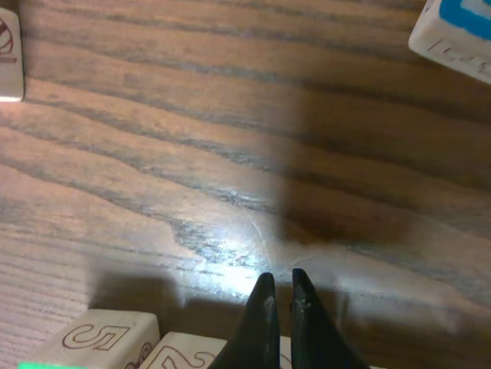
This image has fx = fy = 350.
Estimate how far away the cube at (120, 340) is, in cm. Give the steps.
True span: about 3.3 cm
Edge pixels: (54, 336), (157, 343)
Span in the image = sqrt((157 - 54)^2 + (343 - 336)^2) = 103 px
Depth = focal length * true span / span in the image = 350 * 3.3 / 103 = 11.2 cm
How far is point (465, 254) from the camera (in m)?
0.10
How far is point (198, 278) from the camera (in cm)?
12.1
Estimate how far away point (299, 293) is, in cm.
8.1
